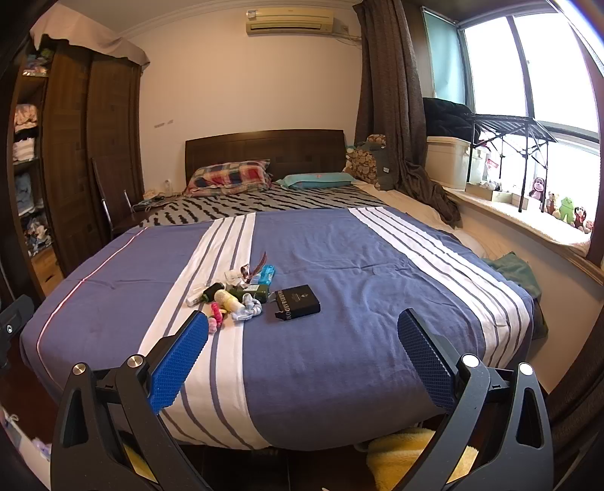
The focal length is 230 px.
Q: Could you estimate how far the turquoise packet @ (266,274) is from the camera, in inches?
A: Its depth is about 21.0 in.
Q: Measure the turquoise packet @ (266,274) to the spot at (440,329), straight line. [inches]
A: ~15.4 in
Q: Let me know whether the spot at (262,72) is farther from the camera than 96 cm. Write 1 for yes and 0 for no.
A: 1
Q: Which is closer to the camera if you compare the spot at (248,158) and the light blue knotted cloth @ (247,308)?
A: That would be the light blue knotted cloth @ (247,308).
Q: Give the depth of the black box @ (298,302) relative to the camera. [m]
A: Estimated at 0.421 m.
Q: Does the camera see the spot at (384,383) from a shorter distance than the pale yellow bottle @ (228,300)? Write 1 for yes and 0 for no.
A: 1
